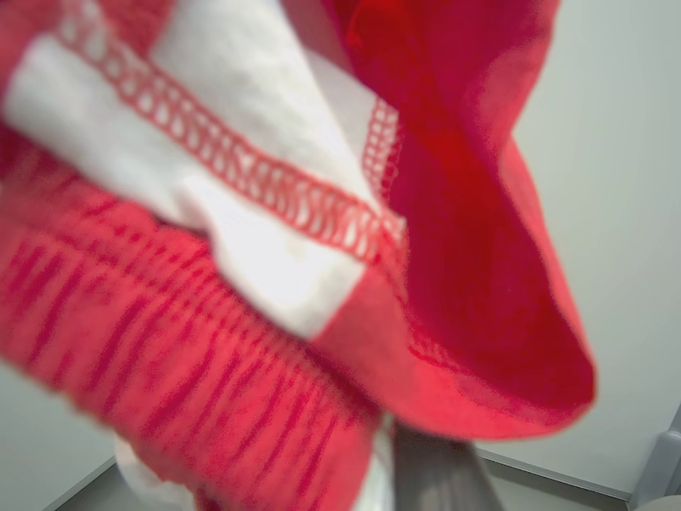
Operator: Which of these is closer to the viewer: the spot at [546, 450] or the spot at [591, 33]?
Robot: spot at [591, 33]
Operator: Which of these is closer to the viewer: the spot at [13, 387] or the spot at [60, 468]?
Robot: spot at [13, 387]
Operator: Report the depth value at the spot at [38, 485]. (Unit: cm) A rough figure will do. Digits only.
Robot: 55
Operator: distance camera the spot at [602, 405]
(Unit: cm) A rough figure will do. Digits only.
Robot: 56
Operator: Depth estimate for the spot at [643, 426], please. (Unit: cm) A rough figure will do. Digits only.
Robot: 54
